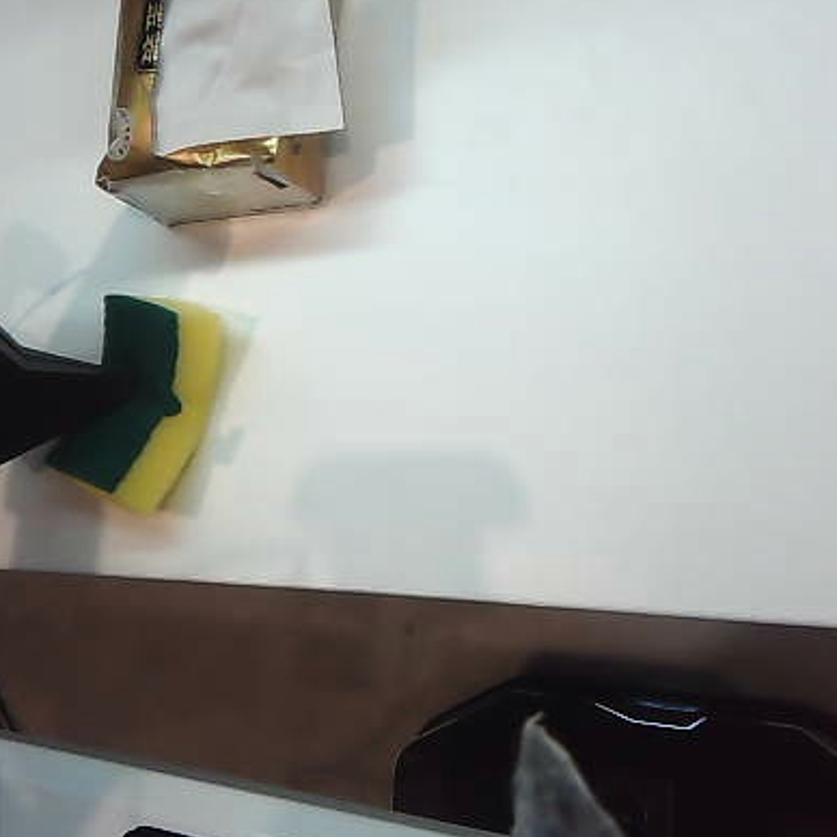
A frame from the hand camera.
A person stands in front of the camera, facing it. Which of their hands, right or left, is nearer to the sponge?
Right
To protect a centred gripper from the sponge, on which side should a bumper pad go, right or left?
Left
